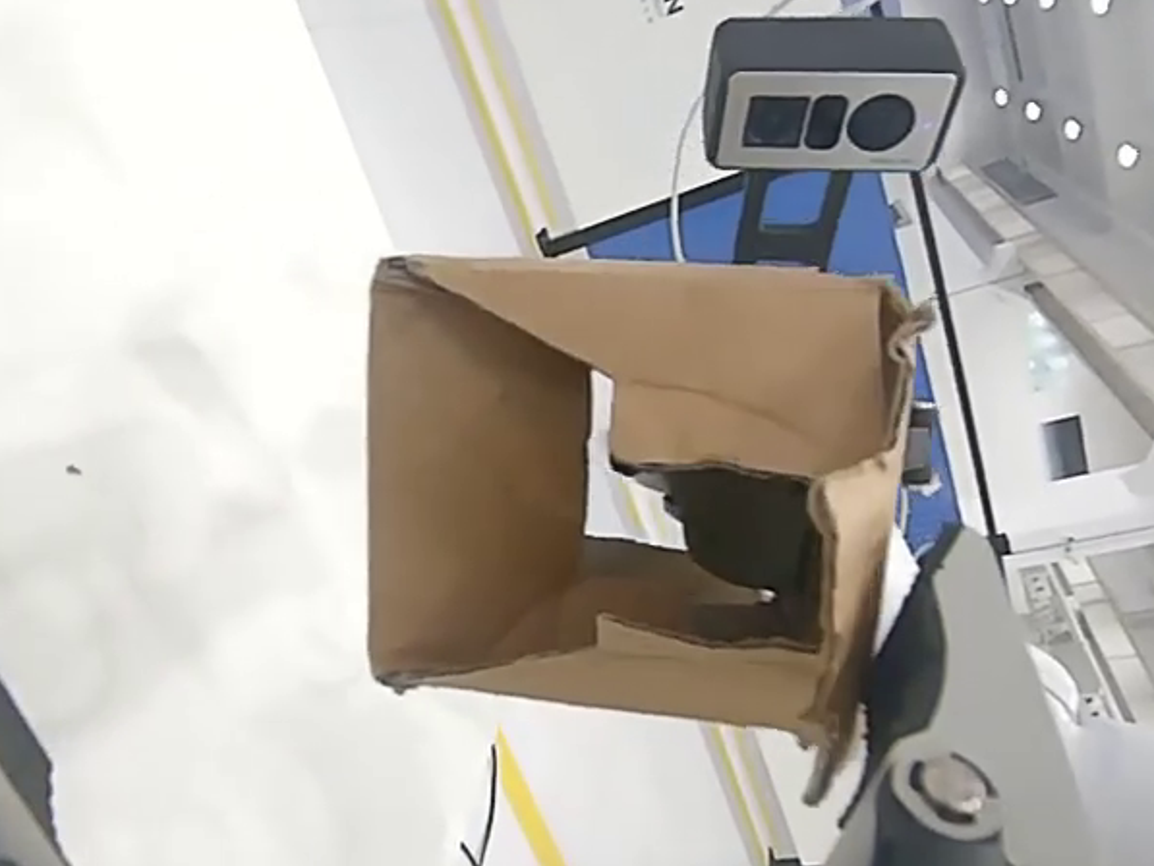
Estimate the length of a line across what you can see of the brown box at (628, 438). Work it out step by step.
Physical size ≈ 7.6 cm
Edges: (589, 704), (655, 264)
Size in the image = √((655 − 589)² + (704 − 264)²) = 445 px
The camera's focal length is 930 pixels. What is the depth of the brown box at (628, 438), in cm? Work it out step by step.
Depth = focal length × physical size ÷ size in the image = 930 × 7.6 ÷ 445 = 15.9 cm
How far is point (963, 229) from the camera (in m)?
6.419
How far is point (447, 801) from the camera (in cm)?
55.3
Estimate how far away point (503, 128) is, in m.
2.898
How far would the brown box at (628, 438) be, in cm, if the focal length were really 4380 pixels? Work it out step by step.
Depth = focal length × physical size ÷ size in the image = 4380 × 7.6 ÷ 445 = 74.8 cm
